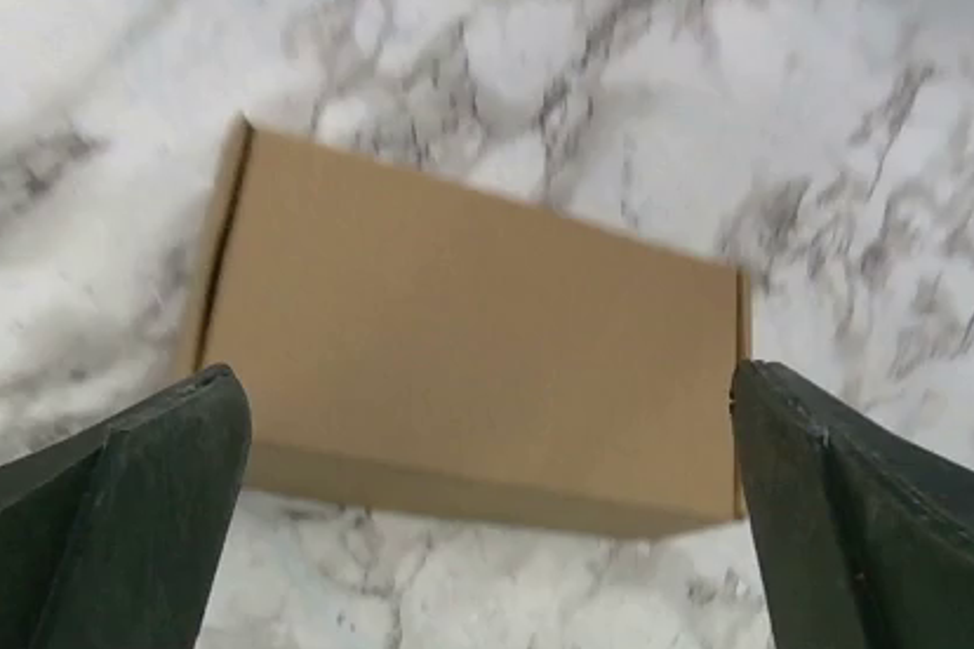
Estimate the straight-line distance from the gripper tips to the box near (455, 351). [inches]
4.9 in

